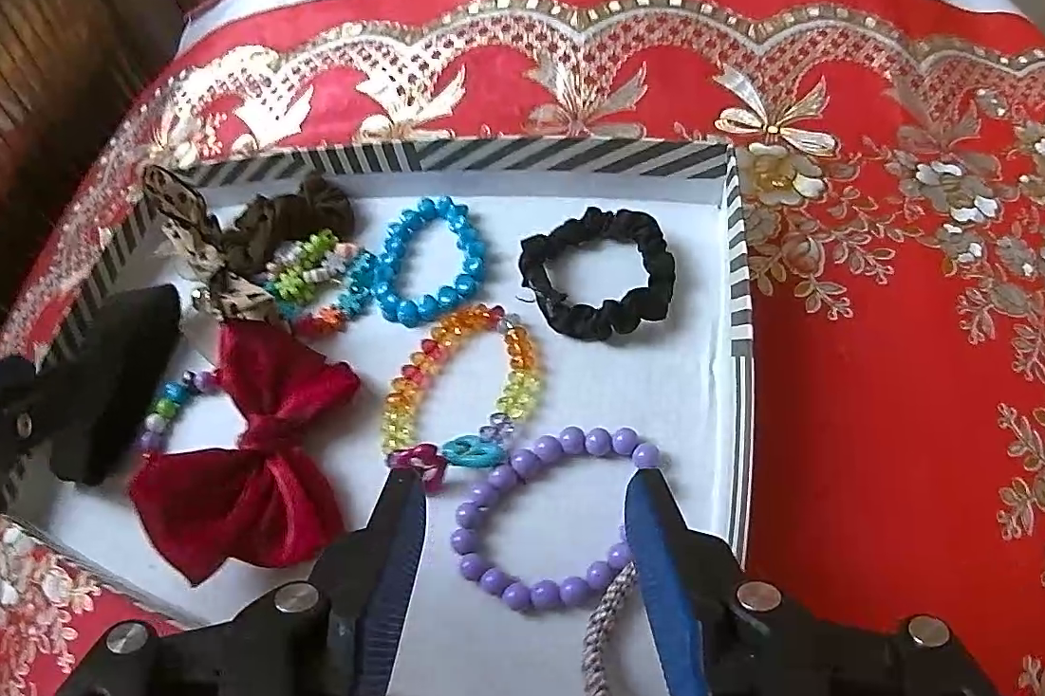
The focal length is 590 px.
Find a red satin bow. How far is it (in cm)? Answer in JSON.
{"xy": [254, 502], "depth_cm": 19.4}
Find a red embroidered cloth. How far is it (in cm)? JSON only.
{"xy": [1003, 425], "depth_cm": 17.4}
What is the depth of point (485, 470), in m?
0.206
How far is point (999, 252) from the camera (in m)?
0.214
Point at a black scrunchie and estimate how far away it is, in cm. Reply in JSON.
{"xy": [650, 301], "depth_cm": 21.8}
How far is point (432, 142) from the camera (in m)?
0.262
